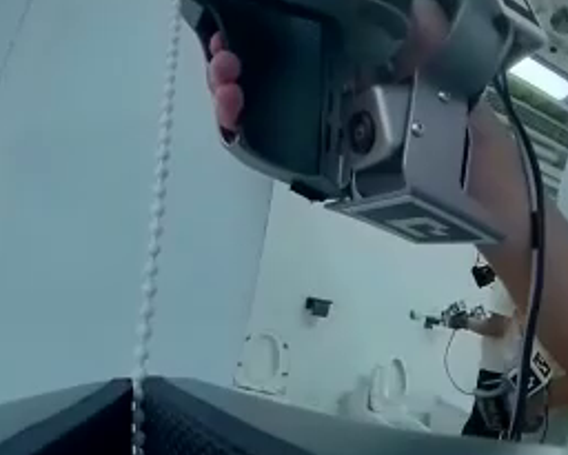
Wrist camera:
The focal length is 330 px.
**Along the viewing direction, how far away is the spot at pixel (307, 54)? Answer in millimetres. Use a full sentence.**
The spot at pixel (307, 54) appears at a camera distance of 159mm.

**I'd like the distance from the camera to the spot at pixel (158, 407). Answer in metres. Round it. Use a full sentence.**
Seen from the camera, the spot at pixel (158, 407) lies at a depth of 0.09m.

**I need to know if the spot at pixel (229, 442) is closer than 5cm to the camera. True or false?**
False.

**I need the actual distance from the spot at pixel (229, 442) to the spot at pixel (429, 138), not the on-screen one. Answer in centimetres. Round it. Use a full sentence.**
The spot at pixel (229, 442) and the spot at pixel (429, 138) sit about 11cm from each other.

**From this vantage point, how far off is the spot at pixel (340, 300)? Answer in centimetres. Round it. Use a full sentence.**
Looking through the camera, the spot at pixel (340, 300) is about 275cm away.

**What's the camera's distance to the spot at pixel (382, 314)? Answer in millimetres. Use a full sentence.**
The spot at pixel (382, 314) is at a depth of 2839mm.

